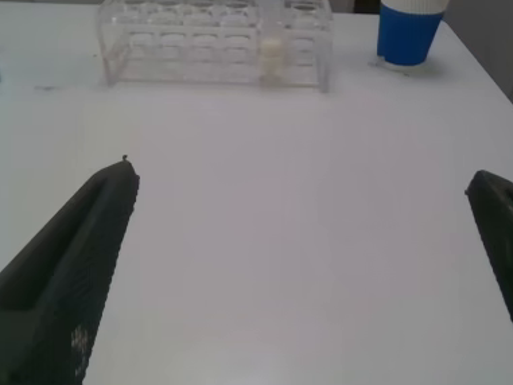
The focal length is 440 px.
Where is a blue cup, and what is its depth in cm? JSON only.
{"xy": [414, 2], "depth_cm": 45.3}
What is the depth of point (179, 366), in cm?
23.3
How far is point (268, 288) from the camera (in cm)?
27.3
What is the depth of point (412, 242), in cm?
30.6
